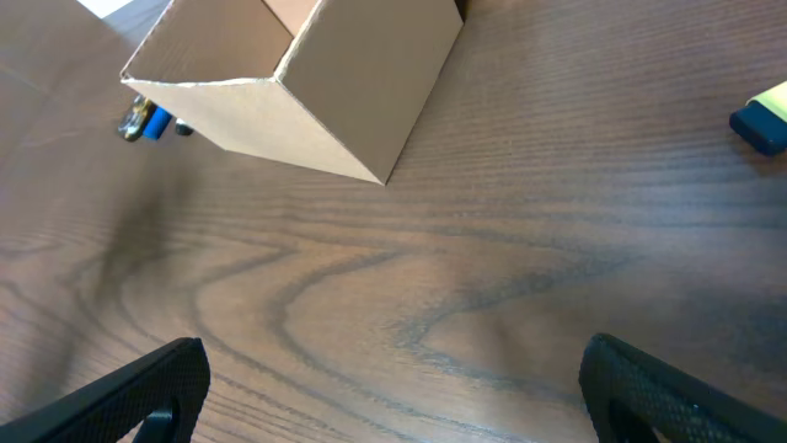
In a horizontally flipped print of this photo, which half, right or left, should you tell a friend to check for the yellow highlighter at (758, 122)?
Answer:
Left.
I want to add a text label beside the yellow highlighter at (758, 122) on its side facing the gripper. Should it go to the left or right of the yellow highlighter at (758, 122)?
Answer:
Left.
